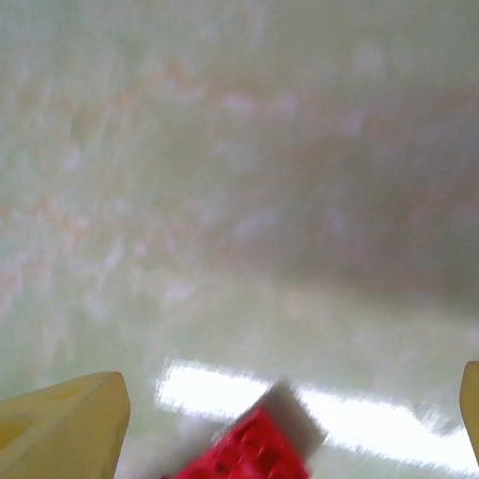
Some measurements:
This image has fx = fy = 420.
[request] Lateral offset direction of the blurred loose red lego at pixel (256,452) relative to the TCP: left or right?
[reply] Left
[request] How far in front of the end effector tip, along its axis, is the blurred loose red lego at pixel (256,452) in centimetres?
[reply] 3.9 cm
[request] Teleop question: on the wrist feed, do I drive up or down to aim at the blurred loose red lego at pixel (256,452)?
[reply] Down
